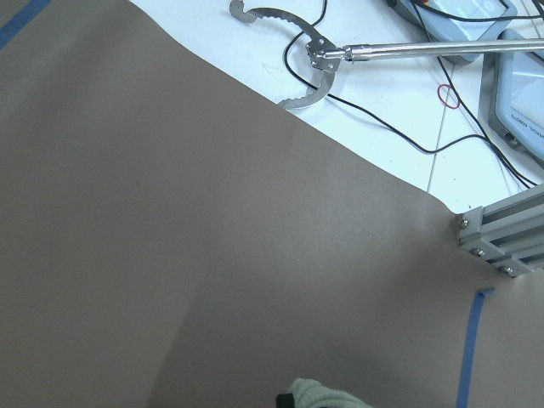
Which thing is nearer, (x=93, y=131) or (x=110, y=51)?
(x=93, y=131)

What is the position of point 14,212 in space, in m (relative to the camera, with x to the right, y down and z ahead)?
(-0.144, 0.003, 0.220)

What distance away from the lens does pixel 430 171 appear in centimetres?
51.3

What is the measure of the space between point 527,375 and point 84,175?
1.212ft

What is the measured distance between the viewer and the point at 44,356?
20.3 centimetres

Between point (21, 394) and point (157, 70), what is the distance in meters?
0.216

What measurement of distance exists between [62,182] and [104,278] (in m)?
0.063

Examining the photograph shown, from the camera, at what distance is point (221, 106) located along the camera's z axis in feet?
0.972

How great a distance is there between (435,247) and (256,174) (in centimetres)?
16.3

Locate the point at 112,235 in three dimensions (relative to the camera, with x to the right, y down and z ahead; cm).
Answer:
(-9.5, 1.8, 23.6)

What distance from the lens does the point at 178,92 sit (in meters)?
0.286

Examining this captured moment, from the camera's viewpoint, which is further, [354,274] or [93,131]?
[354,274]

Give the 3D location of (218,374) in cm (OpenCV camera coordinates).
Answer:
(-3.2, 9.9, 23.2)

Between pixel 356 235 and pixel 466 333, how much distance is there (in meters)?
0.119

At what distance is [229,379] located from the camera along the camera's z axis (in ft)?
0.765

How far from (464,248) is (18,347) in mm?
326

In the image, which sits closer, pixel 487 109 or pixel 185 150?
pixel 185 150

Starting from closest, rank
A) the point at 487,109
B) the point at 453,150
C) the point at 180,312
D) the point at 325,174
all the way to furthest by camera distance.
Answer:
the point at 180,312
the point at 325,174
the point at 453,150
the point at 487,109

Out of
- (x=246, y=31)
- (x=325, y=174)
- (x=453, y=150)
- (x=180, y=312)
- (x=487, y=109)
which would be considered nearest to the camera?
(x=180, y=312)

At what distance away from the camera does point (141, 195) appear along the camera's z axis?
251 mm

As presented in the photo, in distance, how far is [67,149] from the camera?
24.3 cm

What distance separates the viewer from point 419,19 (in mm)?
569

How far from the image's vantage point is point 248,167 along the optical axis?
0.288 meters
